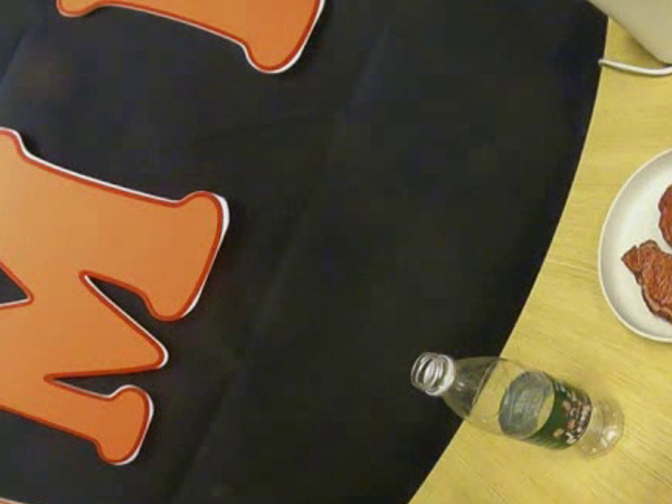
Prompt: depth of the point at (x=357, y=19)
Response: 53.9 centimeters.

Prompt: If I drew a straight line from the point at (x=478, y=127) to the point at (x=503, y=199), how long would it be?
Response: 10.6 centimeters.

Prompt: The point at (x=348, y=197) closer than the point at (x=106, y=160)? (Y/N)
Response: N.

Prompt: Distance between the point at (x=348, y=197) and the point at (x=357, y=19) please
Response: 24.9 centimeters.

